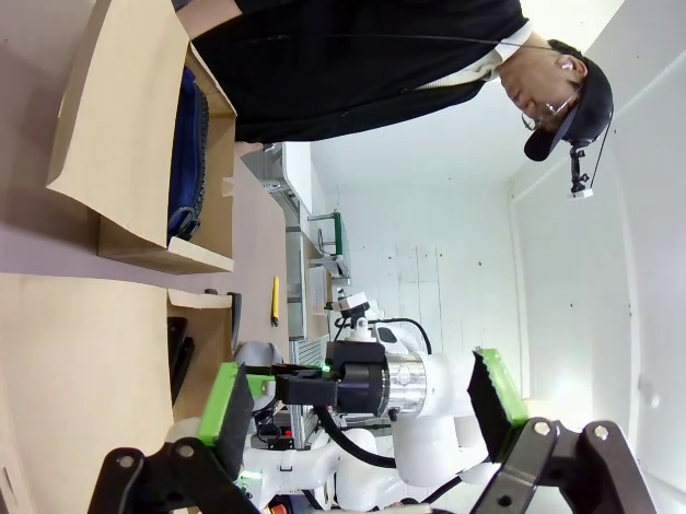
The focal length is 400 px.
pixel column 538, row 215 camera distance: 10.0 feet.
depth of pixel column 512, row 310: 11.4 feet.
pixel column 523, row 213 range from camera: 11.0 feet.
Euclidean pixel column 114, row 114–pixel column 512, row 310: 12.3 feet.
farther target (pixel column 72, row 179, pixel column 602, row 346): Pixel column 602, row 346.
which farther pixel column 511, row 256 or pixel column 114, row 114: Pixel column 511, row 256.
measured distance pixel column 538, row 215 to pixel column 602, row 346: 4.3 feet.
